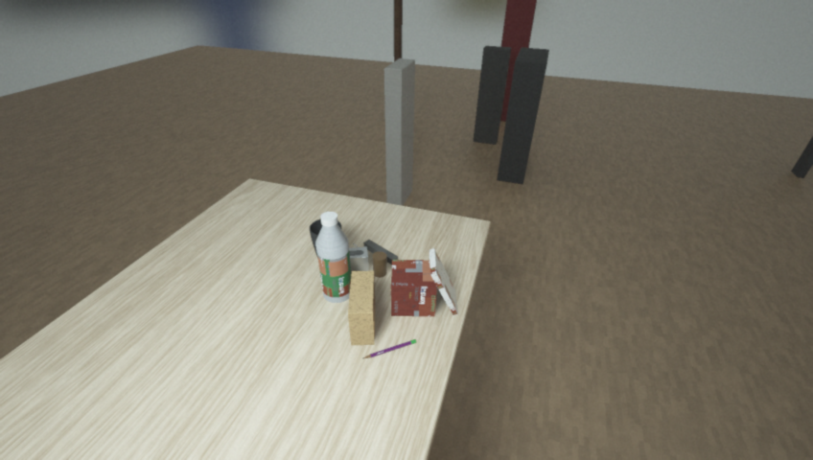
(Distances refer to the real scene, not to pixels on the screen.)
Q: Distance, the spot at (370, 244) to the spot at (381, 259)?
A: About 0.10m.
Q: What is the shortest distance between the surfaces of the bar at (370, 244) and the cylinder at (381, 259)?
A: About 0.02m.
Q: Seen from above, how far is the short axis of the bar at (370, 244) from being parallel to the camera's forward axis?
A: About 42 degrees.
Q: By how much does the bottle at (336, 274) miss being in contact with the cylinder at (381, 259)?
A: About 0.06m.
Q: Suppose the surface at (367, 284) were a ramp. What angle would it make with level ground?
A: About 1 degree.
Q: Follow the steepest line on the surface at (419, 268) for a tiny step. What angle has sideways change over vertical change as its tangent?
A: About 90 degrees.
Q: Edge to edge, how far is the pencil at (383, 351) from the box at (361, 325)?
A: About 0.02m.
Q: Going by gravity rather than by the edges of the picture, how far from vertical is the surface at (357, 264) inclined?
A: About 0 degrees.
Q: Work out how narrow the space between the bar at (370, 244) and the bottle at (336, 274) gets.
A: About 0.11m.
